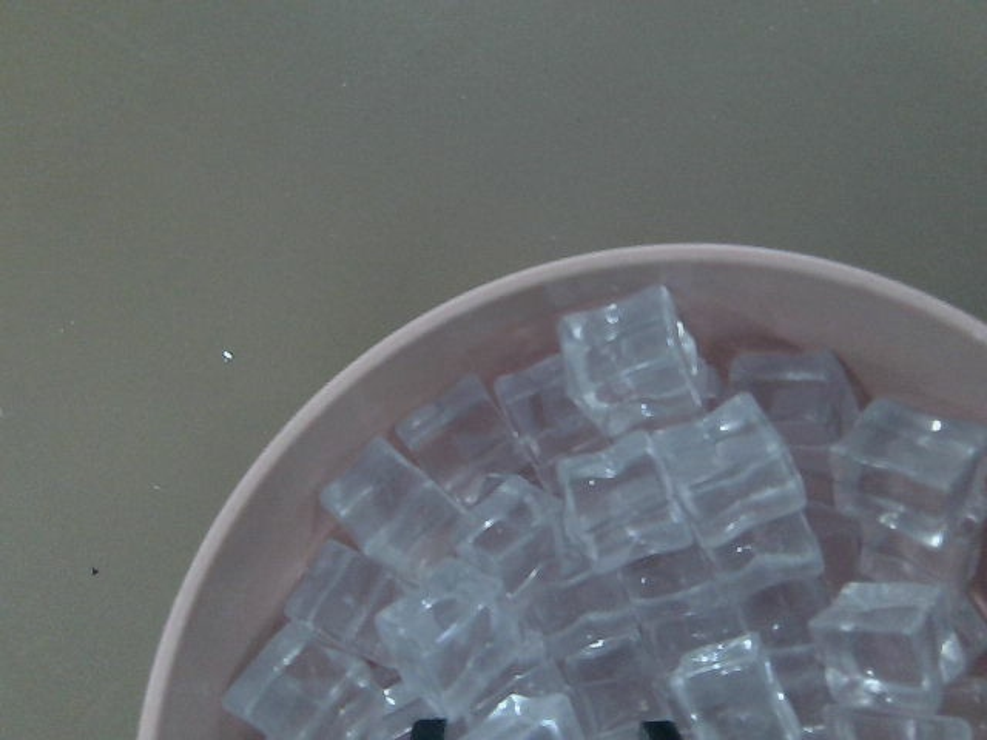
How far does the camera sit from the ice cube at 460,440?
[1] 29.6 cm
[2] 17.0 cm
2
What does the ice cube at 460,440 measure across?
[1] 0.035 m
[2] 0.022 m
2
